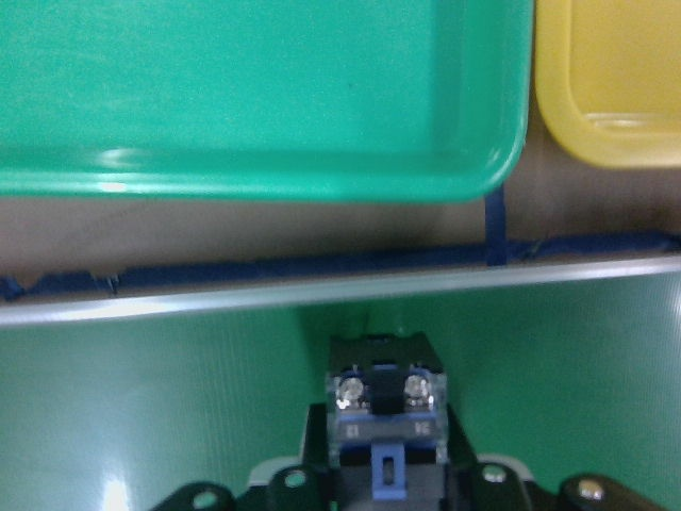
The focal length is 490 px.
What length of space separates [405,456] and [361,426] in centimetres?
1.3

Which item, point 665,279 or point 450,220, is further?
point 450,220

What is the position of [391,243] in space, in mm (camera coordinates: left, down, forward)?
(-23, -6, 233)

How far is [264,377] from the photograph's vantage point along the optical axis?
17.0cm

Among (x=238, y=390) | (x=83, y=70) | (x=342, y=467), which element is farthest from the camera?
(x=83, y=70)

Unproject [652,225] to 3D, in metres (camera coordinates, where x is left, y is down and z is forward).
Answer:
(-0.152, -0.015, 0.242)

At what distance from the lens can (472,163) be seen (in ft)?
0.682

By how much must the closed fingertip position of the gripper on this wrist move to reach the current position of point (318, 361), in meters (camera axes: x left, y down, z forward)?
(0.020, -0.021, 0.009)

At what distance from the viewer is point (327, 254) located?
0.760 feet

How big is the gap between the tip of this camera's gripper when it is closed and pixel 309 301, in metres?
0.048

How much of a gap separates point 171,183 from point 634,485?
0.212 m

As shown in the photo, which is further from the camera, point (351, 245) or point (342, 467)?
point (351, 245)

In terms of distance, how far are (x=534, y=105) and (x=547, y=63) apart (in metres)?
0.028

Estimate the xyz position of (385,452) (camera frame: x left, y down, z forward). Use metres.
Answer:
(-0.010, 0.048, 0.121)

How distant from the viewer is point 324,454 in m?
0.126

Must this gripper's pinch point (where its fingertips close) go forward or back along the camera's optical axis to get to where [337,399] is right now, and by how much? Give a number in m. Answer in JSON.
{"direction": "back", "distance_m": 0.030}

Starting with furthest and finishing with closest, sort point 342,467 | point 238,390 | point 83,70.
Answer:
point 83,70, point 238,390, point 342,467

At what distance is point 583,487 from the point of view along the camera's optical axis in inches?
4.12

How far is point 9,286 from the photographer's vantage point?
222 millimetres

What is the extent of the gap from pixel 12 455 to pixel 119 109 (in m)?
0.141

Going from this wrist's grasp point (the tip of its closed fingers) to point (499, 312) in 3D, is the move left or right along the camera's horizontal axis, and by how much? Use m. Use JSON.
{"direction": "right", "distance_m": 0.042}

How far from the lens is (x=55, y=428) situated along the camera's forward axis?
168 millimetres

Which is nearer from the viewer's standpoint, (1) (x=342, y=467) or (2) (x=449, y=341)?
(1) (x=342, y=467)

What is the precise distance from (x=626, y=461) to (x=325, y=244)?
148 mm

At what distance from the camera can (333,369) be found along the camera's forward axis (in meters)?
0.135

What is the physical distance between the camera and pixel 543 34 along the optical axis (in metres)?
0.197

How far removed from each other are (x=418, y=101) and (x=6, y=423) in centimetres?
20.2
